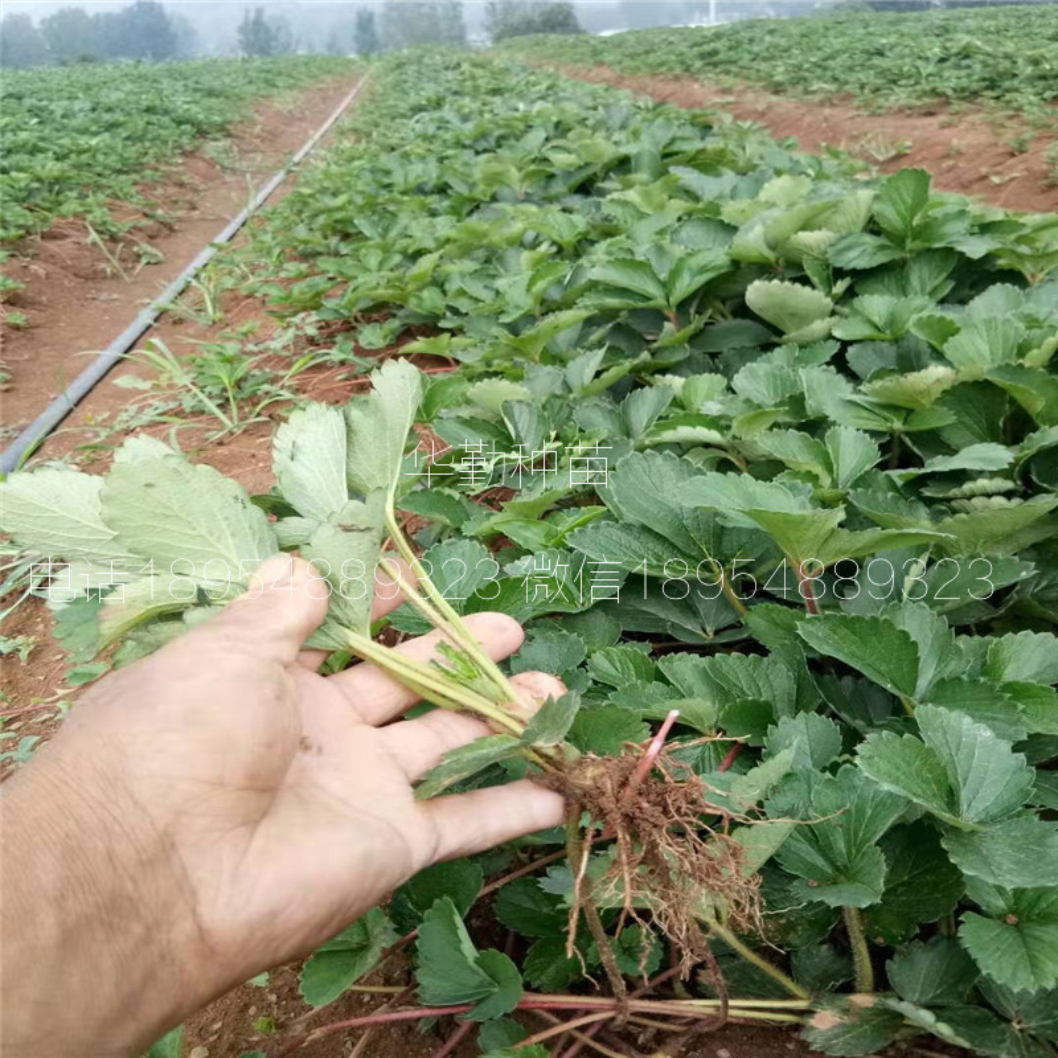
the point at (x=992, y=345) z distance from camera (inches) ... 20.8
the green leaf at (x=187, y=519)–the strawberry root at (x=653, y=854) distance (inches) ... 7.0
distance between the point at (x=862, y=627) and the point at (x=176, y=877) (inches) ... 8.3
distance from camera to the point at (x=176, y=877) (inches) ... 13.8
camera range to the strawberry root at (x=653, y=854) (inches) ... 14.9
